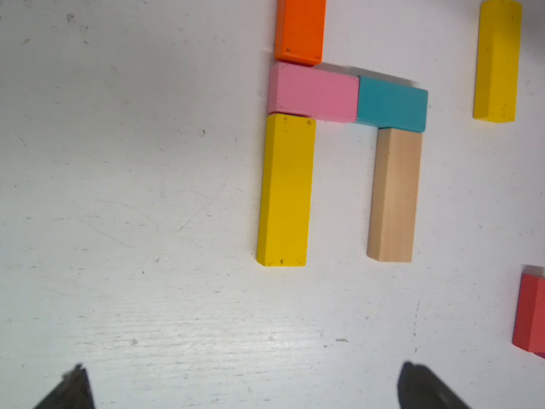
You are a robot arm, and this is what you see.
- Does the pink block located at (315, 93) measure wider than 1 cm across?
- yes
